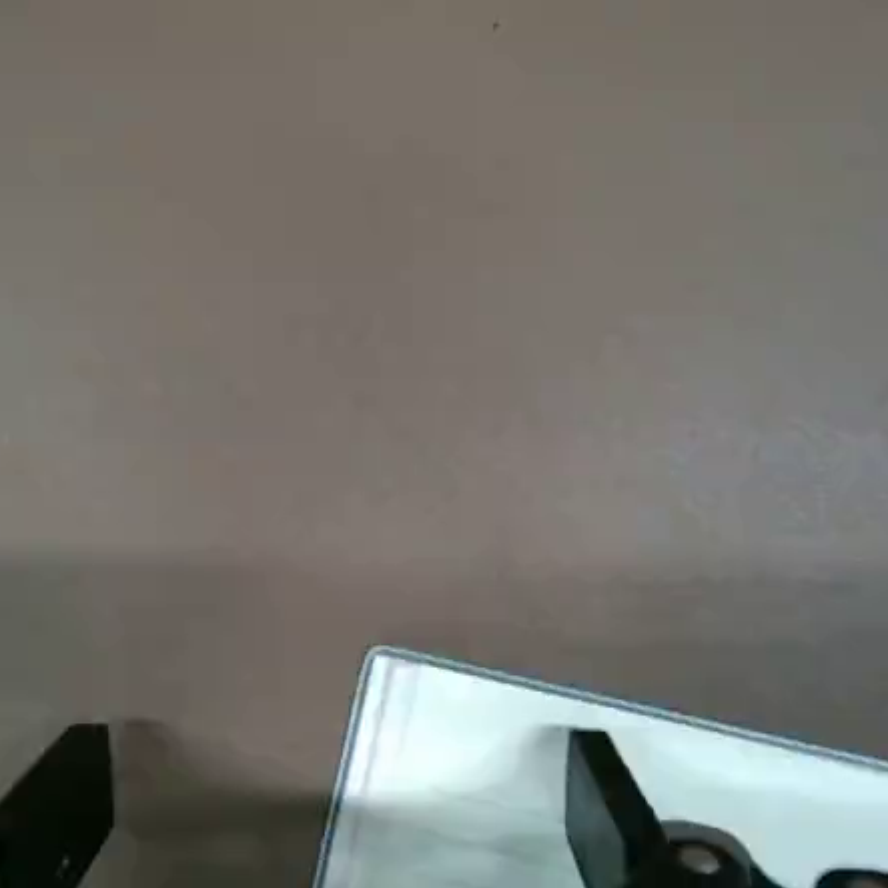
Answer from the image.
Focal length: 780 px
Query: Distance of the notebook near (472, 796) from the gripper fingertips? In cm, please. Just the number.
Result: 2.8
